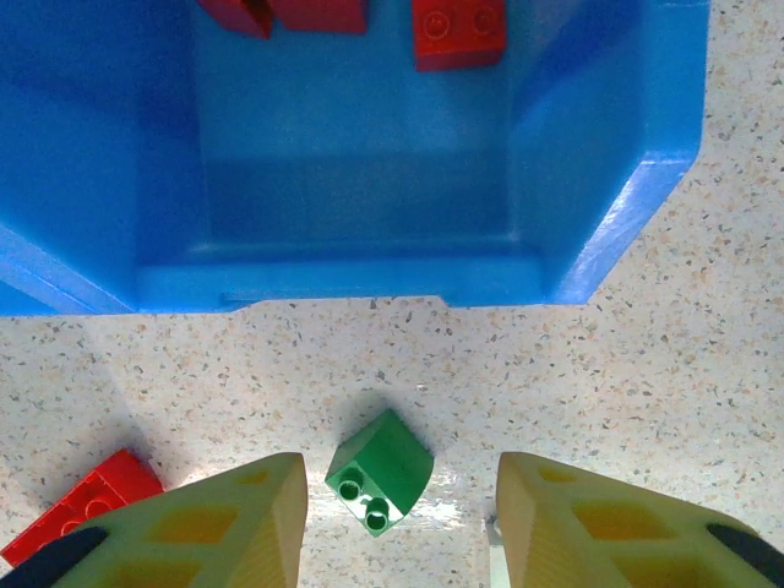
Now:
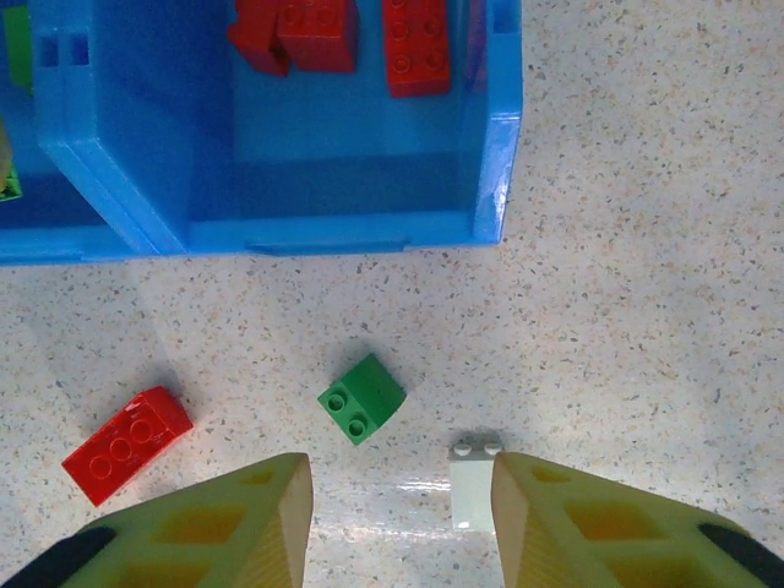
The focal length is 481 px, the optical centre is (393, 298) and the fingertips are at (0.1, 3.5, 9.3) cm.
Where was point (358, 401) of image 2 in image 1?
[377, 484]
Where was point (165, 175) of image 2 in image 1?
[94, 207]
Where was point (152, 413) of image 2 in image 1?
[112, 492]
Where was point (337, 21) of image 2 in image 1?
out of view
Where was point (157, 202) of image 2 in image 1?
[85, 253]
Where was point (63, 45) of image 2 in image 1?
out of view
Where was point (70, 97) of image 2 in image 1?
out of view
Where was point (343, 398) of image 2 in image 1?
[358, 483]
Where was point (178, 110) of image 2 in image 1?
[108, 105]
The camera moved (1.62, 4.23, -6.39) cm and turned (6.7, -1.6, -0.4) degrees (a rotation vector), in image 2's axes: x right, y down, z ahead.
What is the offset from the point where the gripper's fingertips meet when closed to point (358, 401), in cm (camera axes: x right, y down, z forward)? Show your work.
Match in image 1: (377, 484)
Lens distortion: small
With the camera's turn undone = (377, 484) rotated by (-6.7, 1.6, 0.4) degrees = (388, 552)
Disparity in y = 552 - 401 = 151 px
Pixels from centre = 552 - 298 = 254 px
Depth = (focal length * move down - pixels from centre * move ahead) / disparity = (481 * 4.23 - 254 * (-6.39)) / 151 = (2034.63 - (-1623.06)) / 151 = 3657.69 / 151 = 24.2 cm
Right of the camera = (x - centre x) * depth / focal length = (358 - 393) * 24.2 / 481 = -1.8 cm
Down from the camera = (y - centre y) * depth / focal length = (401 - 298) * 24.2 / 481 = 5.2 cm
From the fingertips = (right, down, depth) - fingertips = (-1.8, 5.2, 24.2) - (0.1, 3.5, 9.3) = (-1.9, 1.7, 14.9) cm
Would the fingertips close on that exact spot? no
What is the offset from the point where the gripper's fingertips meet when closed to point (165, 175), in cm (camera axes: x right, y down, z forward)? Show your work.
Match in image 1: (94, 207)
Lens distortion: small
With the camera's turn undone = (94, 207) rotated by (-6.7, 1.6, 0.4) degrees = (117, 263)
Disparity in y = 263 - 175 = 88 px
Pixels from centre = 263 - 298 = -35 px
Depth = (focal length * move down - pixels from centre * move ahead) / disparity = (481 * 4.23 - (-35) * (-6.39)) / 88 = (2034.63 - 223.65) / 88 = 1810.98 / 88 = 20.6 cm
Right of the camera = (x - centre x) * depth / focal length = (165 - 393) * 20.6 / 481 = -9.8 cm
Down from the camera = (y - centre y) * depth / focal length = (175 - 298) * 20.6 / 481 = -5.3 cm
From the fingertips = (right, down, depth) - fingertips = (-9.8, -5.3, 20.6) - (0.1, 3.5, 9.3) = (-9.9, -8.8, 11.3) cm
Would the fingertips close on that exact spot? no
